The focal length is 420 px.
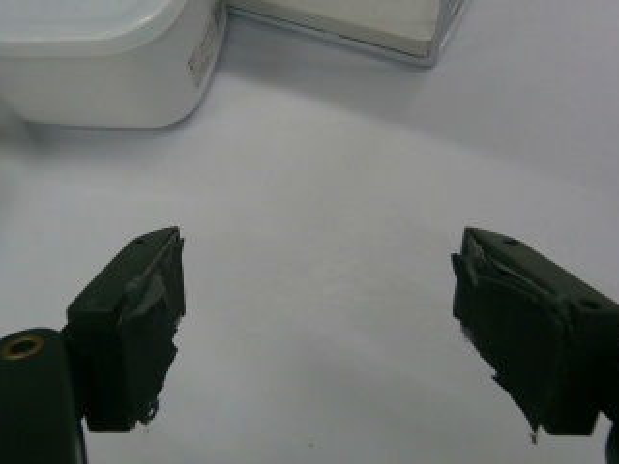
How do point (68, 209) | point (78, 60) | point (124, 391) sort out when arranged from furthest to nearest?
point (68, 209)
point (78, 60)
point (124, 391)

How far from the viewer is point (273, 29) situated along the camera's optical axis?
254 mm

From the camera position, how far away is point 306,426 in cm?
15.4

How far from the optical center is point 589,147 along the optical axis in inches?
7.96

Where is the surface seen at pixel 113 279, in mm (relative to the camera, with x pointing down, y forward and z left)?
(9, 74, 36)

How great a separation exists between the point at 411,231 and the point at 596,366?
0.393 ft

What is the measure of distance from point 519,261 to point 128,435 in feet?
0.486

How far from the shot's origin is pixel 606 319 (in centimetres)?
6.8

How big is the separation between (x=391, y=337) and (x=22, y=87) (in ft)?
0.685

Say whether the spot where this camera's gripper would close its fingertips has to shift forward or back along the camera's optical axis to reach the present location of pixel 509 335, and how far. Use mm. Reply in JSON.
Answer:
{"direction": "back", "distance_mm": 31}

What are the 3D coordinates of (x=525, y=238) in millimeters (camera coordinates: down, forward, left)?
(3, 183, -91)

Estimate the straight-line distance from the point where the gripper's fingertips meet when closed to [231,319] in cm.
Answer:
7.6

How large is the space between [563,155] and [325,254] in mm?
121

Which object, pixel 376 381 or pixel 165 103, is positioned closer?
pixel 376 381

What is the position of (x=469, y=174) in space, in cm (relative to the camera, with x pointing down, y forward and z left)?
(-2.6, 19.9, -7.3)

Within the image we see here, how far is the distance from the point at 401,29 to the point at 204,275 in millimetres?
163

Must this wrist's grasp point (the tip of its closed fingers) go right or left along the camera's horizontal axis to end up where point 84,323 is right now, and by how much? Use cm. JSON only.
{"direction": "left", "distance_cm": 3.7}

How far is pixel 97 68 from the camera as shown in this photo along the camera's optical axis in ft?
0.589

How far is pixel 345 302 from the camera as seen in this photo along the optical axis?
0.174 meters

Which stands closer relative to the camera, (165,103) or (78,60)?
(78,60)

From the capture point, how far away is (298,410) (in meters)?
0.156

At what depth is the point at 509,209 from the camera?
0.190 meters

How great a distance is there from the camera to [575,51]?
0.230 metres

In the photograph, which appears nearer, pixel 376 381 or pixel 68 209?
pixel 376 381

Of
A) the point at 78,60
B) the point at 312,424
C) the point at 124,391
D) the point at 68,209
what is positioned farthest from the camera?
the point at 68,209

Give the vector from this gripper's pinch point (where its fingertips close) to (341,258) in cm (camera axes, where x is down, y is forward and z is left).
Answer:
(0.5, 7.0, -1.2)
